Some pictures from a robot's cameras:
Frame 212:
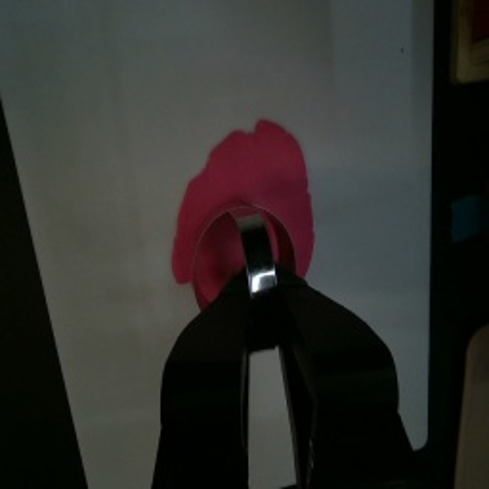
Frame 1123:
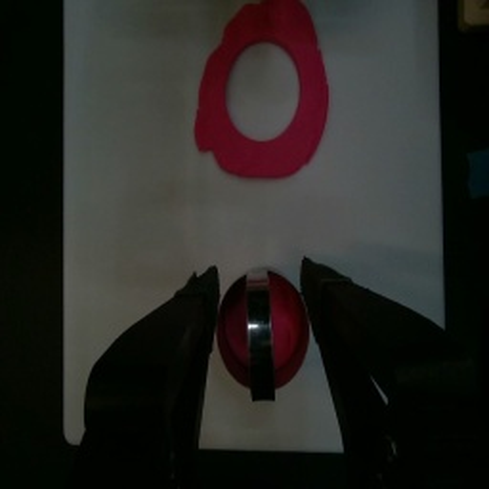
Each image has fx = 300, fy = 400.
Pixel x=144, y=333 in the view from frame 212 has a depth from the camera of 23 centimetres.
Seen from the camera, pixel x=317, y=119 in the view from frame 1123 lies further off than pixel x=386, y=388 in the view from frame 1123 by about 14 centimetres.
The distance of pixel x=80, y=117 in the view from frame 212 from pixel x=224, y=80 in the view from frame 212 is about 10 centimetres.
